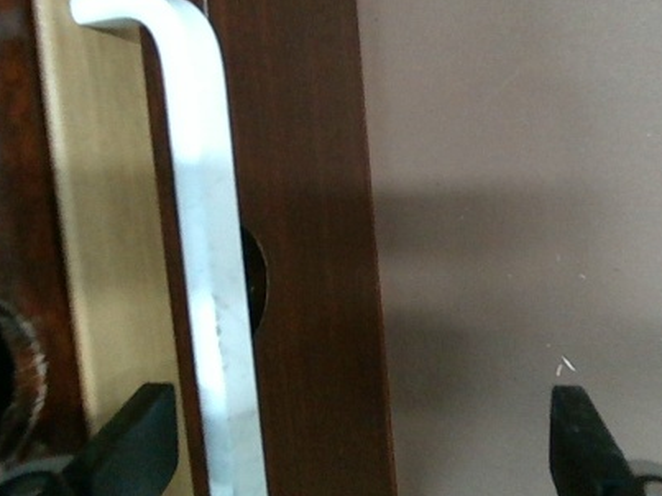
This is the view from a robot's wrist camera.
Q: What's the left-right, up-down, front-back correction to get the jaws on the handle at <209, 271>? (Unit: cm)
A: 3.0 left, 4.5 up and 2.8 back
